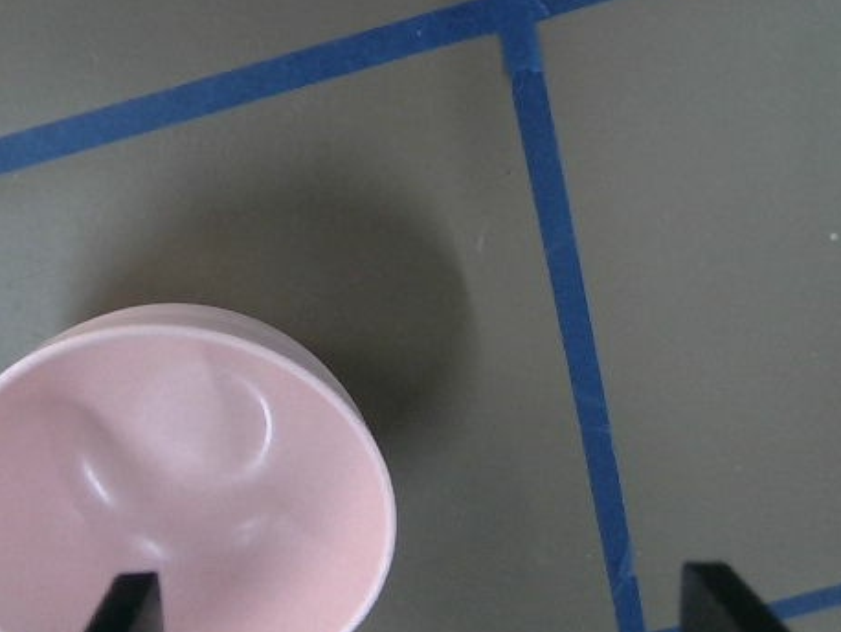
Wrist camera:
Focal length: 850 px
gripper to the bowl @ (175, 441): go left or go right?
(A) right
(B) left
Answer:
B
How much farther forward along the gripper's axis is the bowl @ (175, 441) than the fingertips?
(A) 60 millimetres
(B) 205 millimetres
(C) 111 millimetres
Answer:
C
